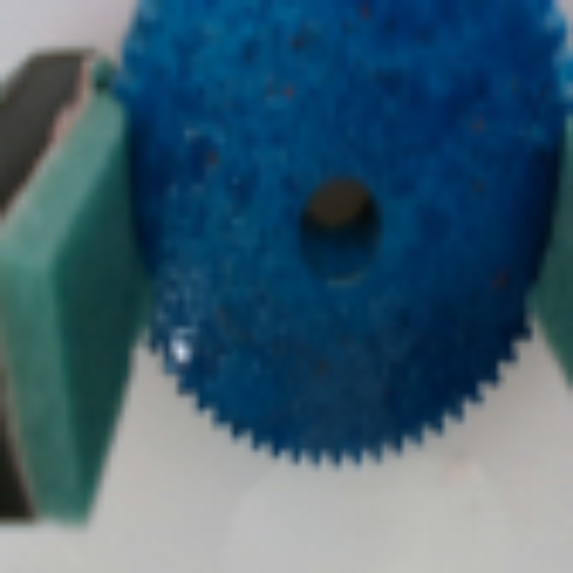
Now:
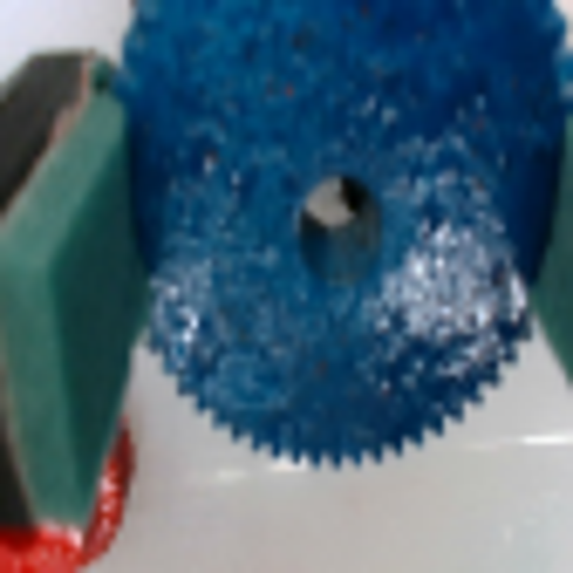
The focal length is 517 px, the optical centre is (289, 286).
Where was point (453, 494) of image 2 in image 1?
out of view
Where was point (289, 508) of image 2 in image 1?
out of view
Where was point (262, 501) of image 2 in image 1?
out of view
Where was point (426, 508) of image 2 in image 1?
out of view
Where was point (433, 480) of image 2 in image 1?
out of view
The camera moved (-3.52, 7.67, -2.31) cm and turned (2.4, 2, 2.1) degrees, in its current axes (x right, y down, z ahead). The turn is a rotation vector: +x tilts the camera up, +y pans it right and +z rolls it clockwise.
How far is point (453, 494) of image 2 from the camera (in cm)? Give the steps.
Match in image 1: out of view, so can't triangulate
Depth by eye ≈ 33.1 cm
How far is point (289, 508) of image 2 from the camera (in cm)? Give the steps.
Match in image 1: out of view, so can't triangulate
Depth by eye ≈ 33.2 cm
